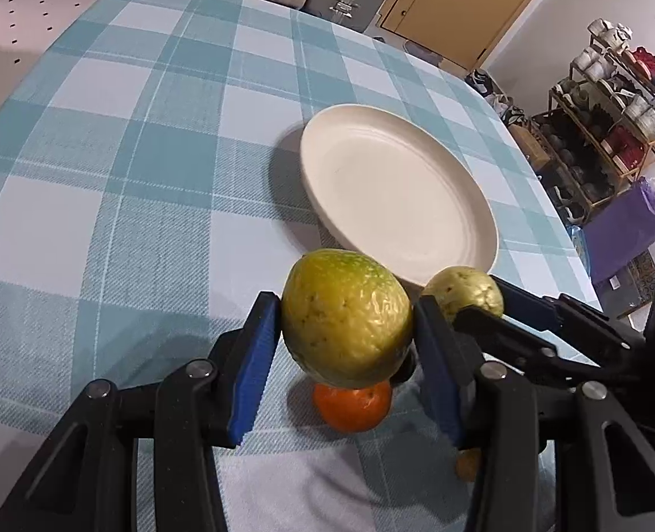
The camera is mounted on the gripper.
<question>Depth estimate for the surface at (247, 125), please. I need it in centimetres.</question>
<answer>31.2</answer>
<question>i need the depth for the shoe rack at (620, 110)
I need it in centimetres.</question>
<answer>125.9</answer>
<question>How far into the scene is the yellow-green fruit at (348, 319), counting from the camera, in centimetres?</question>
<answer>11.7</answer>
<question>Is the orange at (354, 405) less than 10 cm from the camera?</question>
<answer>no</answer>
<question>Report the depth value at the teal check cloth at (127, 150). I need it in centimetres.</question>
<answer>24.0</answer>
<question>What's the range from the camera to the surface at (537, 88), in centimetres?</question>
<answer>222.8</answer>
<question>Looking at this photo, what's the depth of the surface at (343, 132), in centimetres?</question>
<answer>35.0</answer>
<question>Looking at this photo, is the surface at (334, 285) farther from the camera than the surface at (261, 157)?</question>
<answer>no</answer>
